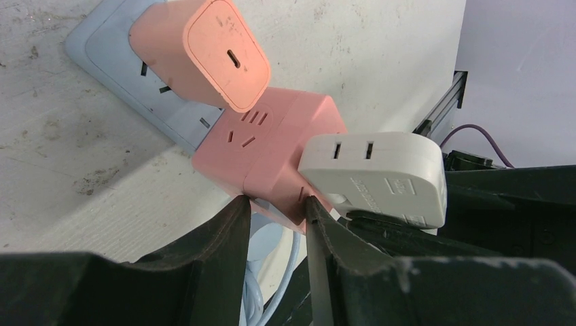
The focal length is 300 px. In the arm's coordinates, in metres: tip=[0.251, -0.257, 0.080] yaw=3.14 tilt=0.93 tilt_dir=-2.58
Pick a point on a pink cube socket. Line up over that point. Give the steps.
Pink cube socket: at (278, 156)
Spot straight below the gripper: (276, 200)
Error right in the image ~ -0.004 m
Error up in the image ~ 0.026 m
Image right, in the arm's axes = (cos(yaw), sin(yaw)) = (cos(3.14), sin(3.14)) = (-1.000, 0.002)
Image up, in the arm's axes = (-sin(yaw), cos(yaw)) = (-0.002, -1.000)
Move = error right * image right + error up * image up = -0.004 * (-1.000, 0.002) + 0.026 * (-0.002, -1.000) = (0.004, -0.026) m
New position = tip + move = (0.251, -0.257) + (0.004, -0.026) = (0.255, -0.283) m
Length of the move = sqrt(0.004**2 + (-0.026)**2) = 0.026 m
Lined up already (within 0.02 m)? 0.026 >= 0.02, so no
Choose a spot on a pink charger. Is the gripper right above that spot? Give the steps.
Pink charger: at (204, 51)
Spot straight below the gripper: (276, 200)
Error right in the image ~ -0.029 m
Error up in the image ~ 0.072 m
Image right, in the arm's axes = (cos(yaw), sin(yaw)) = (cos(3.14), sin(3.14)) = (-1.000, 0.002)
Image up, in the arm's axes = (-sin(yaw), cos(yaw)) = (-0.002, -1.000)
Move = error right * image right + error up * image up = -0.029 * (-1.000, 0.002) + 0.072 * (-0.002, -1.000) = (0.029, -0.072) m
New position = tip + move = (0.251, -0.257) + (0.029, -0.072) = (0.280, -0.329) m
Length of the move = sqrt(0.029**2 + (-0.072)**2) = 0.078 m
Lined up (within 0.02 m)? 0.078 >= 0.02, so no
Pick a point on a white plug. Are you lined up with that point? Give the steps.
White plug: at (374, 178)
Spot straight below the gripper: (276, 200)
Error right in the image ~ 0.010 m
Error up in the image ~ 0.024 m
Image right, in the arm's axes = (cos(yaw), sin(yaw)) = (cos(3.14), sin(3.14)) = (-1.000, 0.002)
Image up, in the arm's axes = (-sin(yaw), cos(yaw)) = (-0.002, -1.000)
Move = error right * image right + error up * image up = 0.010 * (-1.000, 0.002) + 0.024 * (-0.002, -1.000) = (-0.010, -0.024) m
New position = tip + move = (0.251, -0.257) + (-0.010, -0.024) = (0.241, -0.281) m
Length of the move = sqrt((-0.010)**2 + (-0.024)**2) = 0.026 m
Lined up (within 0.02 m)? 0.026 >= 0.02, so no
